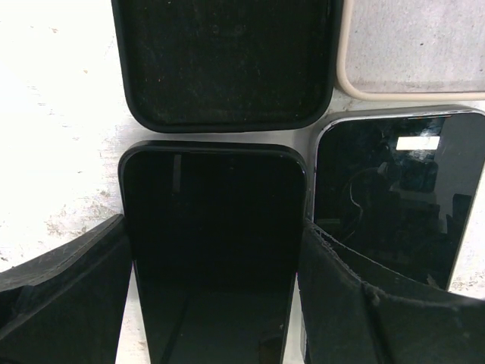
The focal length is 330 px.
Is the separation between the empty black case at (224, 61) and the camera under 20 centimetres? (Y/N)
Answer: Y
Report the point-to-point distance between point (401, 121) and the empty beige case at (435, 45). I need it in centimeters.
Answer: 3 centimetres
If you measured from the camera, how much farther would the bare phone at (398, 197) be than the empty beige case at (435, 45), in centimeters?
Answer: 2 centimetres farther.
How far is the empty black case at (224, 61) to the bare phone at (398, 197), in centimeters?
Answer: Around 9 centimetres.
distance point (184, 37) and point (188, 177)
I need it in centimeters.
Answer: Around 5 centimetres.
What depth would a depth sensor at the camera report for point (401, 121), in centimeters?
Answer: That's 13 centimetres.
Does the gap between the lens and point (234, 51) exceed 26 centimetres? (Y/N)
Answer: N
